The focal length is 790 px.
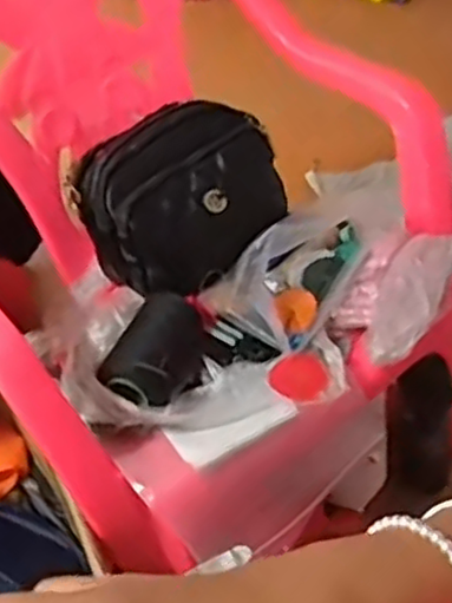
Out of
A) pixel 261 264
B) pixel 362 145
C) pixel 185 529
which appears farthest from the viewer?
pixel 362 145

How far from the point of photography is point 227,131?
2.545 feet

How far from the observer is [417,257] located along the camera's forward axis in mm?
768

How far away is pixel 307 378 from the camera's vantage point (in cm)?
71.6

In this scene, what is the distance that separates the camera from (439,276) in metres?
0.737

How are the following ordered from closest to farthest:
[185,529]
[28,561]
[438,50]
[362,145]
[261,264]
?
[185,529]
[261,264]
[28,561]
[362,145]
[438,50]

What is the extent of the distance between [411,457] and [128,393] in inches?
14.59

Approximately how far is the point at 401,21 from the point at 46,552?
1386 mm

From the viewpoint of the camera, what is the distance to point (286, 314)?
0.752m

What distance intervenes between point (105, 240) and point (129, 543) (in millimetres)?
281

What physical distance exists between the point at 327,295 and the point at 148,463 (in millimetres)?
230

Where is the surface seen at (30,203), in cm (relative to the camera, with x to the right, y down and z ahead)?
(-19.7, -9.9, 83.5)

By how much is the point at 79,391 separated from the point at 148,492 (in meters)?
0.110

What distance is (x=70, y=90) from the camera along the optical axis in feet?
2.750

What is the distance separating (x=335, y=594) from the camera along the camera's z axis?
230mm

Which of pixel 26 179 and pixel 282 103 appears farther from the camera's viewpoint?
pixel 282 103

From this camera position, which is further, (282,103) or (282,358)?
(282,103)

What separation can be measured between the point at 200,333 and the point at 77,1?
0.348m

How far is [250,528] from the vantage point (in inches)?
28.19

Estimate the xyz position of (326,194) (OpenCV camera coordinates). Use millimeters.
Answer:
(180, -191, 1417)

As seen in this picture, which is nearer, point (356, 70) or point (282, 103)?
point (356, 70)

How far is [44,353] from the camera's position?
32.17 inches

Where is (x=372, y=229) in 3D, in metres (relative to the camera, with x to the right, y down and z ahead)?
(0.263, -0.129, 1.412)
